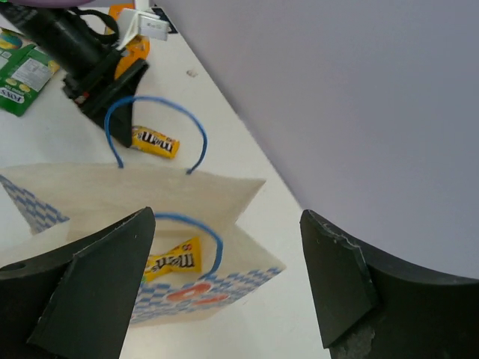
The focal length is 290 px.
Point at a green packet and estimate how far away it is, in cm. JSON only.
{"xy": [27, 67], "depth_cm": 57.9}
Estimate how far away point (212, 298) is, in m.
0.354
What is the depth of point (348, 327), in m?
0.087
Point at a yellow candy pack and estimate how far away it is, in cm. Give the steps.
Position in the image: (148, 141)
Edges: (150, 153), (157, 132)
Apparent size = sqrt((157 - 150)^2 + (153 - 132)^2) = 22 px
Actual size: about 5.0 cm
Depth = focal length * actual size / apparent size = 290 * 5.0 / 22 = 65.9 cm
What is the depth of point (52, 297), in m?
0.069
